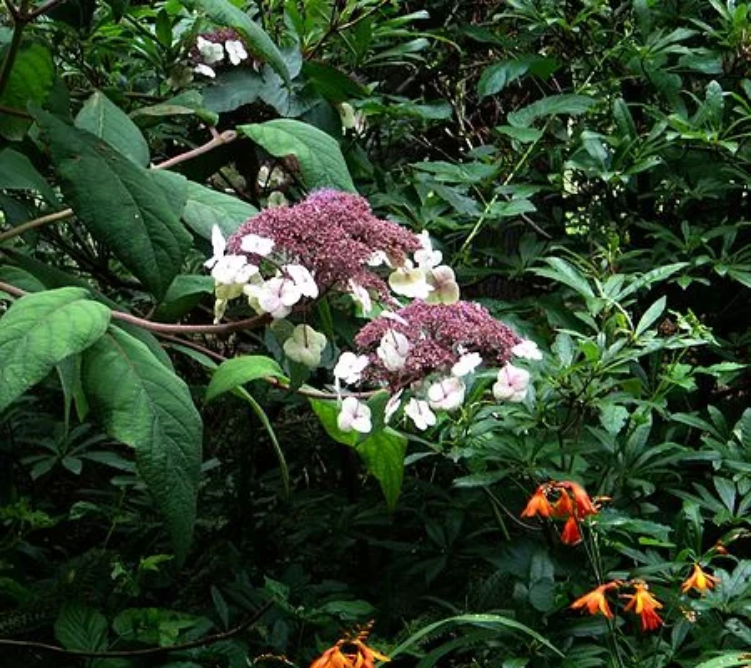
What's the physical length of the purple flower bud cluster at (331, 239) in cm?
11.5 cm
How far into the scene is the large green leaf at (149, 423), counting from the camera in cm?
110.0 cm
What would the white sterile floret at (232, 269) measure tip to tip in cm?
3.0 cm
